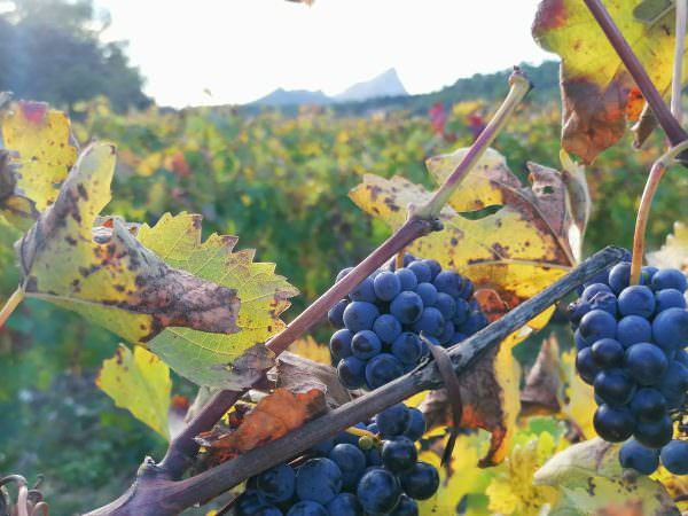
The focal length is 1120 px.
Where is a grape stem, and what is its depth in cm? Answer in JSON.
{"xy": [348, 282], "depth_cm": 40.1}
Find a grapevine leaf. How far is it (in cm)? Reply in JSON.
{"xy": [491, 262], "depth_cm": 49.5}
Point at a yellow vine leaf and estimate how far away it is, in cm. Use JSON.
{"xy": [112, 265], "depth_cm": 36.0}
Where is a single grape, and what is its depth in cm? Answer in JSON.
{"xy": [349, 463], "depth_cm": 38.6}
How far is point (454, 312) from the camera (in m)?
0.43
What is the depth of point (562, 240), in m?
0.49
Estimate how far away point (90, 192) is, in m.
0.36
